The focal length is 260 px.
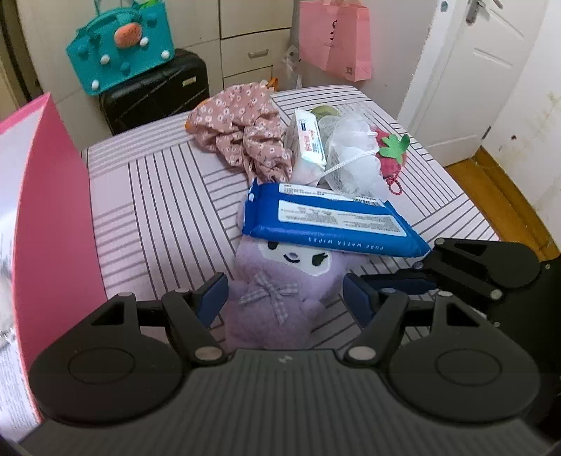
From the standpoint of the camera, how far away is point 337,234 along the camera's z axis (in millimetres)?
159

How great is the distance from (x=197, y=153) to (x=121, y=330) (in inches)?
8.90

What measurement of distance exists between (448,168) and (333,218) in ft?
4.744

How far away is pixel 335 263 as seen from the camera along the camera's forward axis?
16.4cm

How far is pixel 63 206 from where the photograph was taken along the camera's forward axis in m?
0.141

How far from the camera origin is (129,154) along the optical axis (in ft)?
0.832

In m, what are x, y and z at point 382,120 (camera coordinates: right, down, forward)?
(0.137, -0.132, 0.327)

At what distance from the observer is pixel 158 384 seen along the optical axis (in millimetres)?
42

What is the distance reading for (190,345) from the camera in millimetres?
62

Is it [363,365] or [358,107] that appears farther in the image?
[358,107]

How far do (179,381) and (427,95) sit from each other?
937mm

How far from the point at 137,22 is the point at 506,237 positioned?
1.805m

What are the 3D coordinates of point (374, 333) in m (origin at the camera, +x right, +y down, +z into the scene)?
(0.028, 0.035, 0.071)

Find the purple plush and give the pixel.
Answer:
(281, 281)

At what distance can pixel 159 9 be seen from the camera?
48.1cm

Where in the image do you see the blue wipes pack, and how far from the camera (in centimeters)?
(330, 218), 17.2 centimeters

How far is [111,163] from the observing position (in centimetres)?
24.3

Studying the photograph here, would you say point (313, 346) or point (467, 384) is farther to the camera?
point (313, 346)
